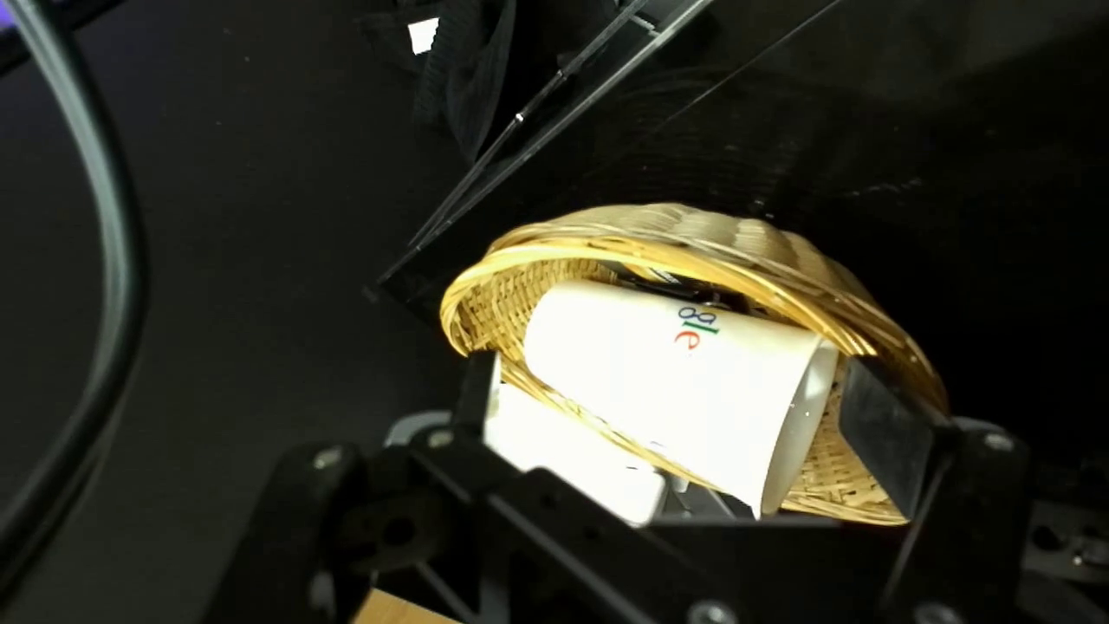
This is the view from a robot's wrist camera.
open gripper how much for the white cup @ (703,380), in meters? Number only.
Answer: 0.069
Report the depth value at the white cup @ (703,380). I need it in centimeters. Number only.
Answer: 26.1
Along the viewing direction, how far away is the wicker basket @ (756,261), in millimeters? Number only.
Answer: 241
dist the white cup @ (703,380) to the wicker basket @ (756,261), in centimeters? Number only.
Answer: 5.4
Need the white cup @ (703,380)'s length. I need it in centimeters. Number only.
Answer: 14.3
